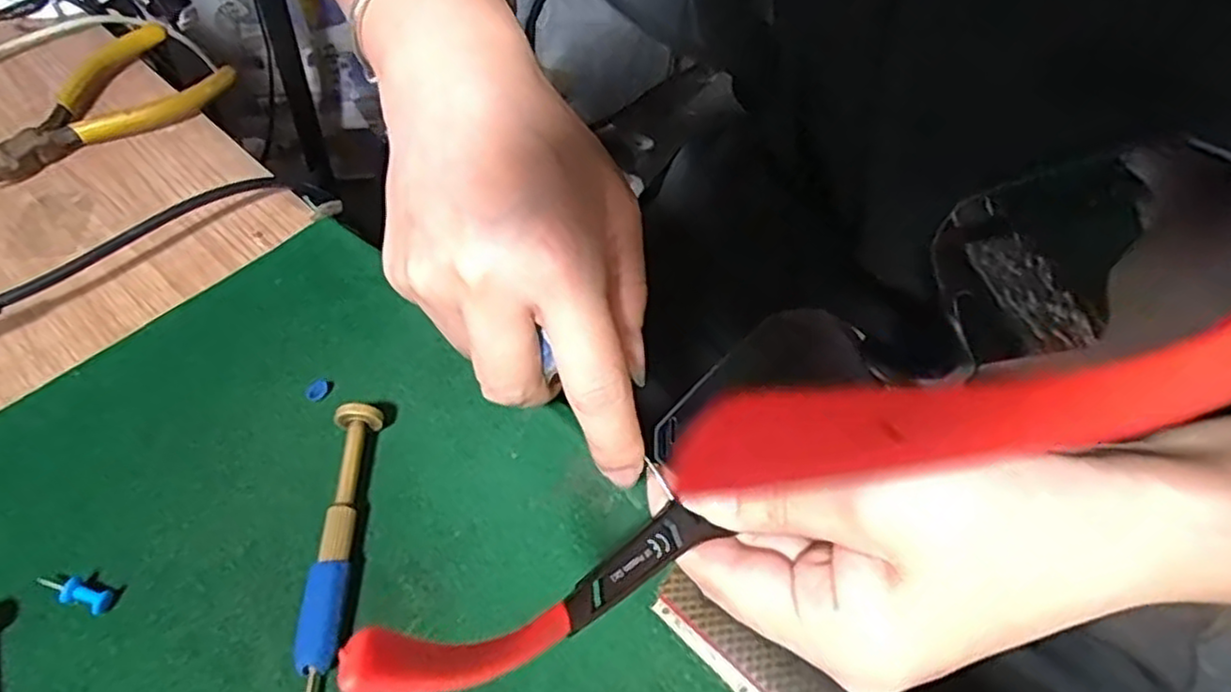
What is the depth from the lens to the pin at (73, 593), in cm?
20.6
